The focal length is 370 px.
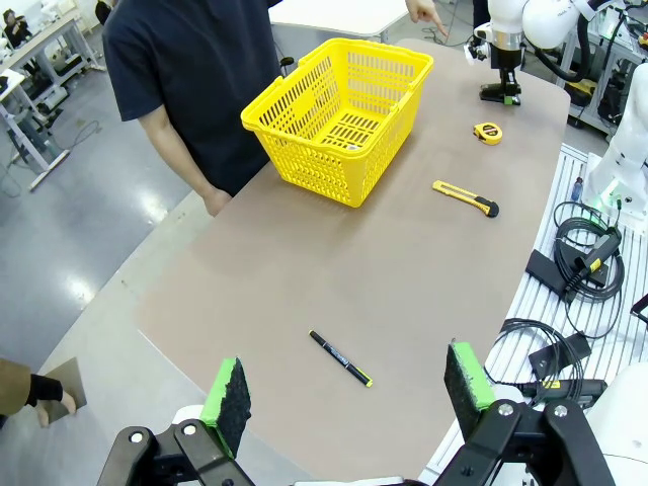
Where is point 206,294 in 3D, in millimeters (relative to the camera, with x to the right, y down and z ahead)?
(-220, 89, 664)

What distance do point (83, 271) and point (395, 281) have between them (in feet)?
6.552

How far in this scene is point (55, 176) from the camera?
2448mm

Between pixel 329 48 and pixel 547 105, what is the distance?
62.6 cm

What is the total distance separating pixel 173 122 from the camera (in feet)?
2.625

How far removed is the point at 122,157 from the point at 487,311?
2.656m

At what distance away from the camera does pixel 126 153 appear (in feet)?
7.920

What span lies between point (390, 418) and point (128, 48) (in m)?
0.835

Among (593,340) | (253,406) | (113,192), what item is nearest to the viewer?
(253,406)

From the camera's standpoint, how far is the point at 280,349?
591 millimetres

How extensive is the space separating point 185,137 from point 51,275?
1.819 meters

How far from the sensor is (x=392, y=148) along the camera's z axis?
2.386 ft

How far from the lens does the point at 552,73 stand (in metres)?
2.358

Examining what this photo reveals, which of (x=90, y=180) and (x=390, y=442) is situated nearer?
(x=390, y=442)

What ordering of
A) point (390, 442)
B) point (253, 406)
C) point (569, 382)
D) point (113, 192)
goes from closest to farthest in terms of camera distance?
point (390, 442)
point (253, 406)
point (569, 382)
point (113, 192)

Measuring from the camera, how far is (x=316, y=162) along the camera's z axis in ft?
2.062

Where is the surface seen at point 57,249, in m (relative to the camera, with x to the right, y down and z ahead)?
(-1.779, 0.016, 2.005)

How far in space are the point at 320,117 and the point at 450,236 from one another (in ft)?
1.344

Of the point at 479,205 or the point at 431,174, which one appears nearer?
the point at 479,205

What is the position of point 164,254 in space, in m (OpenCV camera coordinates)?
(-0.836, 0.040, 1.815)

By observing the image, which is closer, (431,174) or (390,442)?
(390,442)

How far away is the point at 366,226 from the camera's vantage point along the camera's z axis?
2.296 ft

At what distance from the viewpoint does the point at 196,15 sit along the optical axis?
62.4cm
